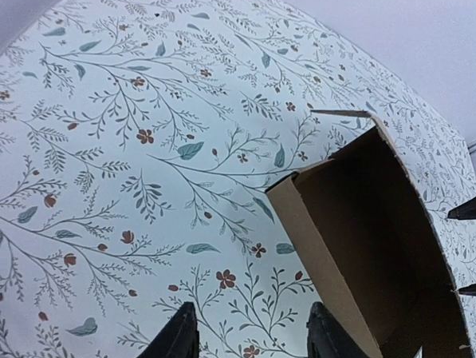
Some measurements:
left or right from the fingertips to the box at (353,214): Right.
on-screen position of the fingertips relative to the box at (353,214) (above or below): Below.
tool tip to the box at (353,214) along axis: 23 cm.
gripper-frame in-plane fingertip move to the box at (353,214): Right 13 cm / down 10 cm.
